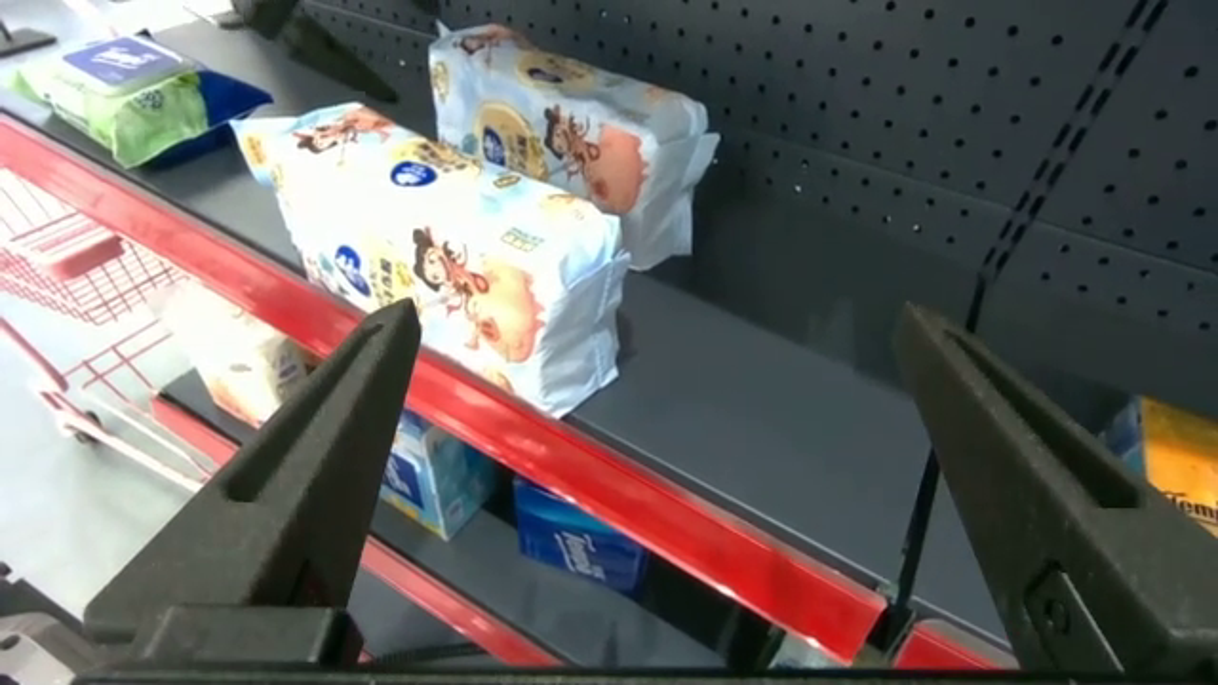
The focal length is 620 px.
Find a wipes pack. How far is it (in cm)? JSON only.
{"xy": [590, 130], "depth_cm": 39.7}
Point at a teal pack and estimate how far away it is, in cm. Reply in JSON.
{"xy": [155, 105], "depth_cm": 49.8}
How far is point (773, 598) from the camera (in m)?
0.31
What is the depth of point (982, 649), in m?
0.27
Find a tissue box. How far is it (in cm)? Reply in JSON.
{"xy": [568, 541], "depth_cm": 66.0}
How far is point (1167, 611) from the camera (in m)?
0.06
